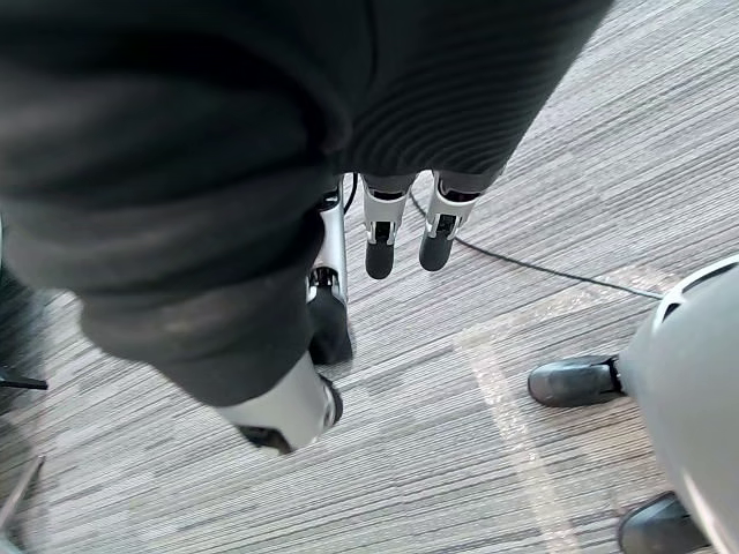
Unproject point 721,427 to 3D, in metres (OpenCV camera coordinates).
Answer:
(0.178, 0.067, 0.170)

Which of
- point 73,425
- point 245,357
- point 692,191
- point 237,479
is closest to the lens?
point 245,357

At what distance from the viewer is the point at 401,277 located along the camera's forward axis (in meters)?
0.632

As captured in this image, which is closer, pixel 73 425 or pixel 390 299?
pixel 390 299

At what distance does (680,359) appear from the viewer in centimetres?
20.0

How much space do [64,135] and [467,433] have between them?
0.598m

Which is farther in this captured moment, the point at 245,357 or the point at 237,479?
the point at 237,479

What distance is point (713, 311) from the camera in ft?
0.601

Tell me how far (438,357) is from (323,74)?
0.572 m

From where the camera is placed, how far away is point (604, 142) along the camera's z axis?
54.0 centimetres

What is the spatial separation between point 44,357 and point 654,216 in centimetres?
146.6

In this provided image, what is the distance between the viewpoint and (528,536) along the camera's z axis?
0.493 metres

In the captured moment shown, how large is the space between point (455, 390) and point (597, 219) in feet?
1.104

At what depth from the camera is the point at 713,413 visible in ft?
0.574

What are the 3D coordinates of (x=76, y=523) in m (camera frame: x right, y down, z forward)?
(-0.703, 0.577, 0.864)

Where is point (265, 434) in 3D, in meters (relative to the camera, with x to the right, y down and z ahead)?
(-0.021, 0.031, 0.077)

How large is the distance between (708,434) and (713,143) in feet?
1.721

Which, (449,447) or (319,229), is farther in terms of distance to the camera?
(449,447)

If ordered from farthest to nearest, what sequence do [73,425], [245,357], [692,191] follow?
[73,425], [692,191], [245,357]

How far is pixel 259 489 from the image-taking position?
681mm

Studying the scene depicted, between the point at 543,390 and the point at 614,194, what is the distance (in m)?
0.310

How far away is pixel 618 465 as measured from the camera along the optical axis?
0.466 metres

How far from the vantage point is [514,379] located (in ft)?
1.753
